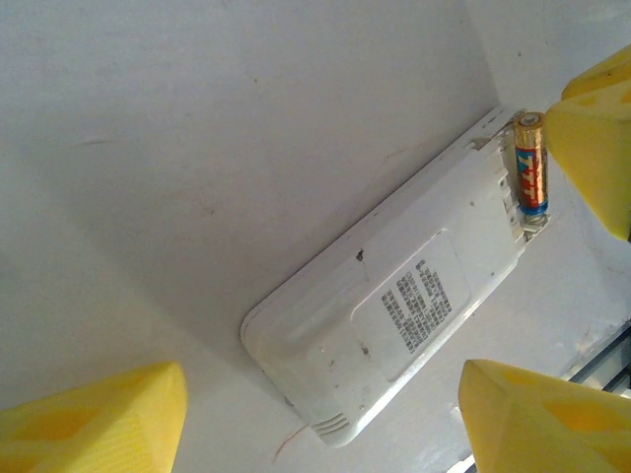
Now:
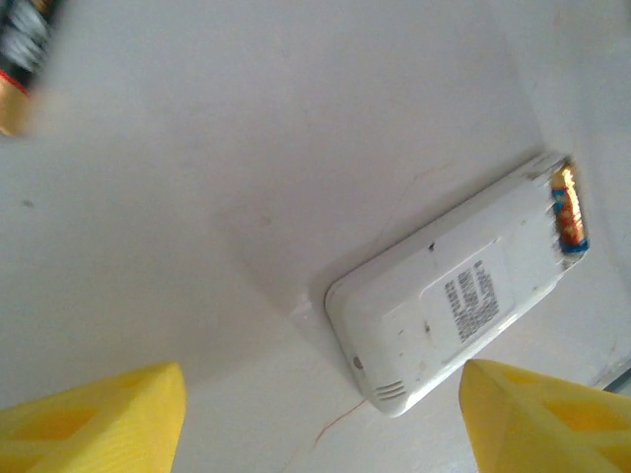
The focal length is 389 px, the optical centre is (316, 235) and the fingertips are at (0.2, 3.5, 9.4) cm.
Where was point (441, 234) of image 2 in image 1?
[371, 236]
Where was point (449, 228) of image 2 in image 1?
[380, 227]
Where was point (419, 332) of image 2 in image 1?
[355, 357]
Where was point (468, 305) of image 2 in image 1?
[414, 312]
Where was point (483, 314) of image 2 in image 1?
[433, 317]
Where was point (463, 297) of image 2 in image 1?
[406, 304]
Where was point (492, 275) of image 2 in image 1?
[439, 272]
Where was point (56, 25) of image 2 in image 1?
out of view
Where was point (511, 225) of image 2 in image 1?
[457, 210]
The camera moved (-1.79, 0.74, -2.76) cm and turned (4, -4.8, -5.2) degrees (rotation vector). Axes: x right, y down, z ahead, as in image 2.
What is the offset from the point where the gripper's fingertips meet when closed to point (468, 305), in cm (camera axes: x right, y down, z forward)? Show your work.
In image 1: (414, 312)
Lens distortion: small
Without the rotation = (414, 312) rotated by (-4, 4.8, 5.2) degrees = (442, 353)
Disparity in y = 353 - 305 = 48 px
Pixels from centre = 353 - 235 = 118 px
Depth = (focal length × move down - pixels from centre × move ahead) / disparity = (389 × 0.74 - 118 × (-2.76)) / 48 = (287.86 - (-325.68)) / 48 = 613.54 / 48 = 12.8 cm
Right of the camera = (x - centre x) × depth / focal length = (468 - 316) × 12.8 / 389 = 5.0 cm
Down from the camera = (y - centre y) × depth / focal length = (305 - 235) × 12.8 / 389 = 2.3 cm
Offset = (right, down, depth) - fingertips = (5.0, 2.3, 12.8) - (0.2, 3.5, 9.4) = (4.8, -1.2, 3.4) cm
Between the fingers? no
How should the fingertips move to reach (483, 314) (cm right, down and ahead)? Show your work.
In image 1: (433, 317)
Lens distortion: small
Without the rotation = (433, 317) rotated by (-4, 4.8, 5.2) degrees = (462, 361)
Disparity in y = 361 - 314 = 47 px
Pixels from centre = 361 - 235 = 126 px
Depth = (focal length × move down - pixels from centre × move ahead) / disparity = (389 × 0.74 - 126 × (-2.76)) / 47 = (287.86 - (-347.76)) / 47 = 635.62 / 47 = 13.5 cm
Right of the camera = (x - centre x) × depth / focal length = (483 - 316) × 13.5 / 389 = 5.8 cm
Down from the camera = (y - centre y) × depth / focal length = (314 - 235) × 13.5 / 389 = 2.7 cm
Offset = (right, down, depth) - fingertips = (5.8, 2.7, 13.5) - (0.2, 3.5, 9.4) = (5.6, -0.8, 4.1) cm
Between the fingers? no
